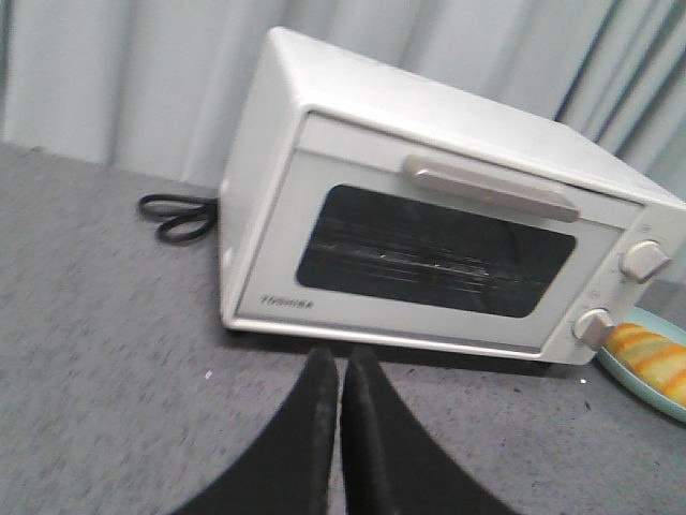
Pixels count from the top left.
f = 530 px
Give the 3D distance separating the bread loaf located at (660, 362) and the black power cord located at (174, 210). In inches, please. Looks like 20.6 inches.
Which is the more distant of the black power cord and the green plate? The more distant is the green plate.
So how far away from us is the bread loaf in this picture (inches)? 21.9 inches from the camera.
